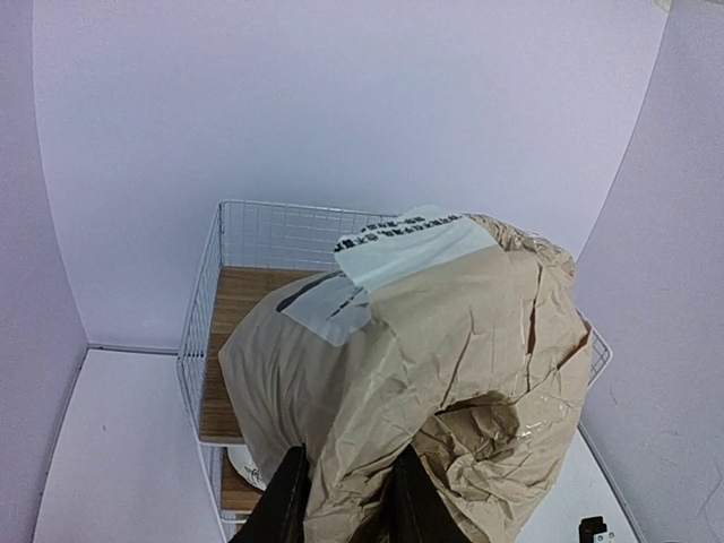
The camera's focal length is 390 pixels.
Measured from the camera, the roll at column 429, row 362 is 79 mm away.
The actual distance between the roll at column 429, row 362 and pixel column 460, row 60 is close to 610 mm.
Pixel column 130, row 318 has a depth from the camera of 718 mm.
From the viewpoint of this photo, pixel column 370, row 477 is 75 mm away.
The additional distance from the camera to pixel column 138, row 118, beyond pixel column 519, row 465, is 412 mm.
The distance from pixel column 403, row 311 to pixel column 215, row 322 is 255 mm.
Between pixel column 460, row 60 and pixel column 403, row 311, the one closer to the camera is pixel column 403, row 311.
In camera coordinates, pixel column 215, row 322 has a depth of 301 mm.
